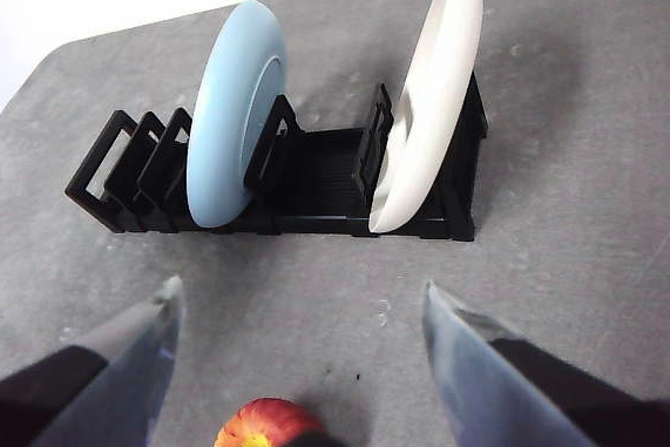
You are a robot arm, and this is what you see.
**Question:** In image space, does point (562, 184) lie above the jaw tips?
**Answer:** yes

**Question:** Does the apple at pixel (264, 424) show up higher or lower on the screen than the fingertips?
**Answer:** lower

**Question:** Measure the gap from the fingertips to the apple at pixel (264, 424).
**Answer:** ~226 millimeters

